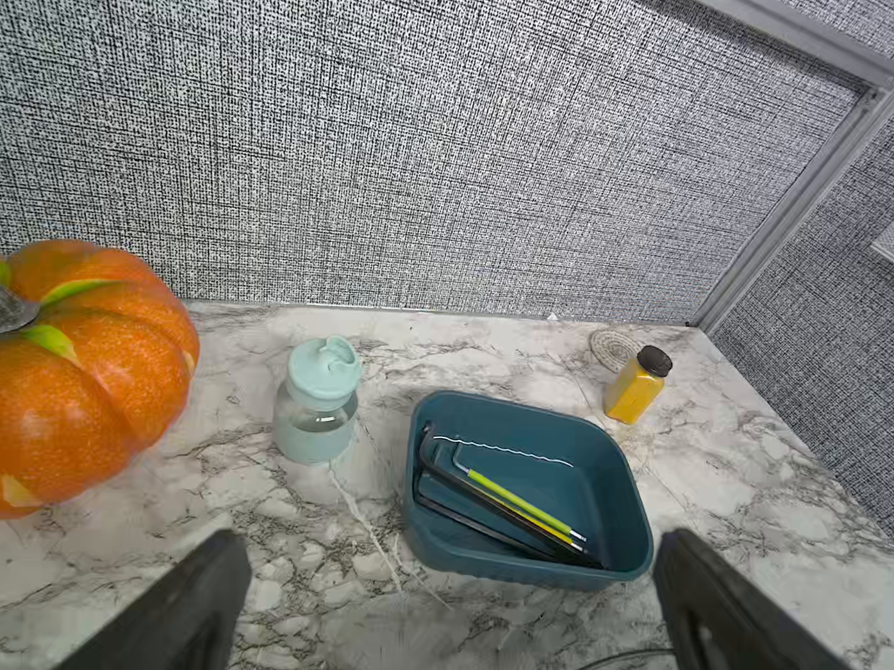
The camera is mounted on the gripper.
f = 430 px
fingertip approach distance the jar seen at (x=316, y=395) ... 9.4 inches
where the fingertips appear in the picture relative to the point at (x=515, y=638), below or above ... above
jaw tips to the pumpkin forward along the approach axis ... 6.6 inches
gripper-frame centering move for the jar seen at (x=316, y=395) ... left: 4.3 inches, down: 5.8 inches
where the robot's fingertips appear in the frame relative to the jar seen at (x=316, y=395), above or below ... below
